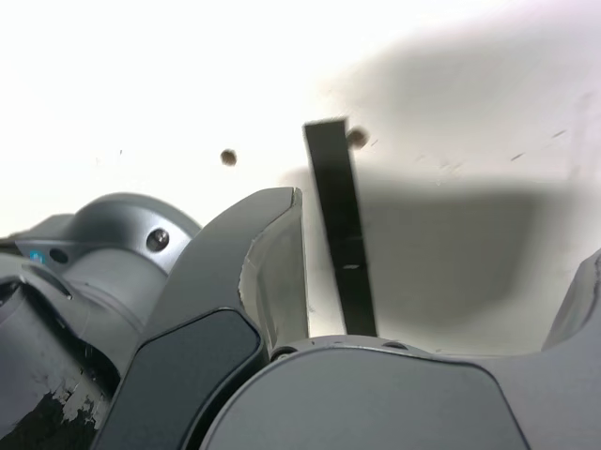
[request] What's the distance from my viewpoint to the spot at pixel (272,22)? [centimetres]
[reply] 14.8cm
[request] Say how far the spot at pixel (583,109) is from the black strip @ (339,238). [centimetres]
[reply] 11.6cm
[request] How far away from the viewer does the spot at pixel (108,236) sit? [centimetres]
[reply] 19.9cm
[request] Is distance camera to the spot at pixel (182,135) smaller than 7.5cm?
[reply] Nope
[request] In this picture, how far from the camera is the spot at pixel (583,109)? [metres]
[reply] 0.141m
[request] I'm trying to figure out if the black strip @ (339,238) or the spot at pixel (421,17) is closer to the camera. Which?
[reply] The spot at pixel (421,17)
